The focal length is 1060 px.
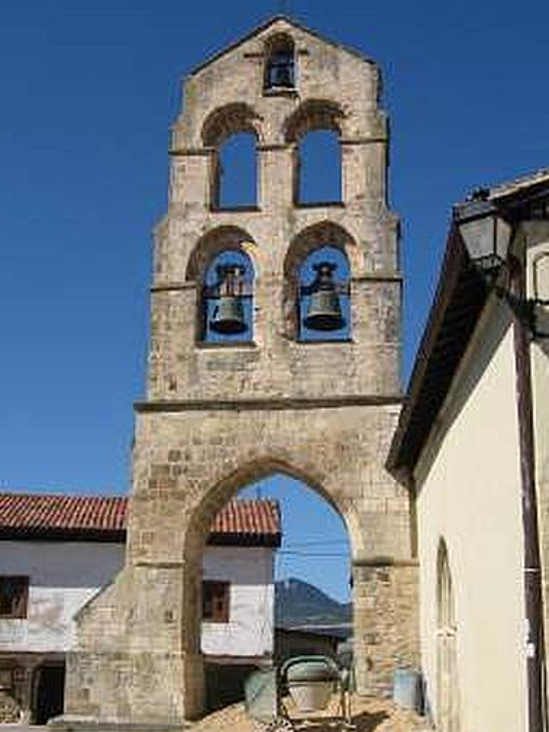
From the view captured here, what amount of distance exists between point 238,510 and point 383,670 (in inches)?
549

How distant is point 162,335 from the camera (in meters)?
18.3

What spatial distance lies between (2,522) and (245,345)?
12626 mm

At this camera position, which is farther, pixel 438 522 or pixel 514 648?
pixel 438 522

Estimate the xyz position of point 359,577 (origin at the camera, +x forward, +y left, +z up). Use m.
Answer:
(16.80, -1.37, -3.38)

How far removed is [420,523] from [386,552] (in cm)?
96

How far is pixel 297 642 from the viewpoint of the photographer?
32.3 m

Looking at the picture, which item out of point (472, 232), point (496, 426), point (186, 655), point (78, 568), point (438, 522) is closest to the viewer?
point (472, 232)

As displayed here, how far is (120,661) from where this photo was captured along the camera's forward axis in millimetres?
16989

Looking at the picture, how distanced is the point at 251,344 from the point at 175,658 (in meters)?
5.35

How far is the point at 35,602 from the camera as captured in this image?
27.3 m

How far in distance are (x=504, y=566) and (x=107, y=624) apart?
33.4 ft

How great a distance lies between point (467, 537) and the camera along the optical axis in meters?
10.8

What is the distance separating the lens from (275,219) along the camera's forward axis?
61.1ft

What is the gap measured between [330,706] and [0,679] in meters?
13.9

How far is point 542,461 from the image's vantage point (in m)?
7.47

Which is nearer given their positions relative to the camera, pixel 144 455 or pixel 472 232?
pixel 472 232

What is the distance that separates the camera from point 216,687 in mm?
21540

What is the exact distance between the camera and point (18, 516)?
28.3 meters

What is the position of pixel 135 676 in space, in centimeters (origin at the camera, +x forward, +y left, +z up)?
(1687, 224, -498)

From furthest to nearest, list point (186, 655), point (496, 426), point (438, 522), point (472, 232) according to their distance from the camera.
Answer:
1. point (186, 655)
2. point (438, 522)
3. point (496, 426)
4. point (472, 232)

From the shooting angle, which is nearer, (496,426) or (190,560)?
(496,426)

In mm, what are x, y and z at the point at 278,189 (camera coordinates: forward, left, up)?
(18805, -78, 3131)
